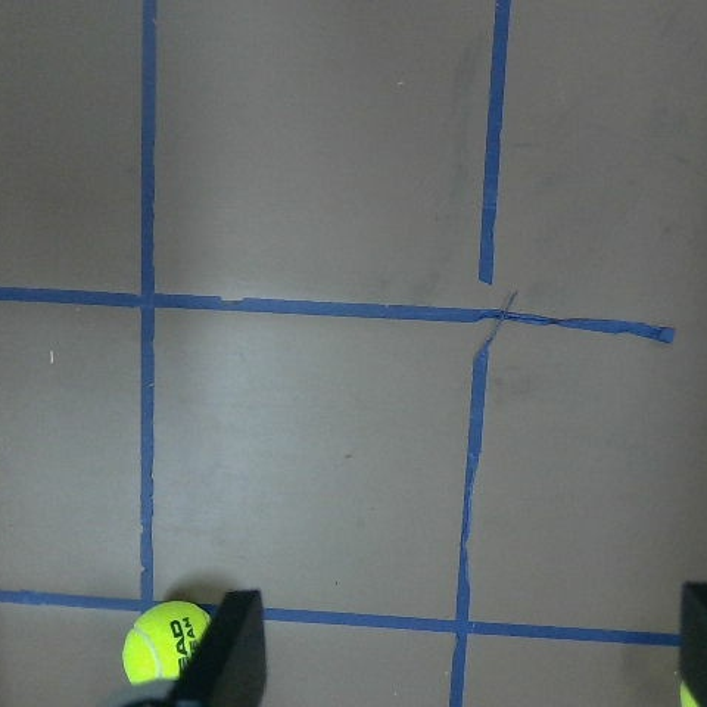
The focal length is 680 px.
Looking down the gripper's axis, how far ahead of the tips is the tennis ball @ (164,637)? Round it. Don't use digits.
Twenty-nine centimetres
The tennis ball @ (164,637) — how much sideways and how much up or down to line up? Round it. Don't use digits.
Nineteen centimetres left and seventeen centimetres down
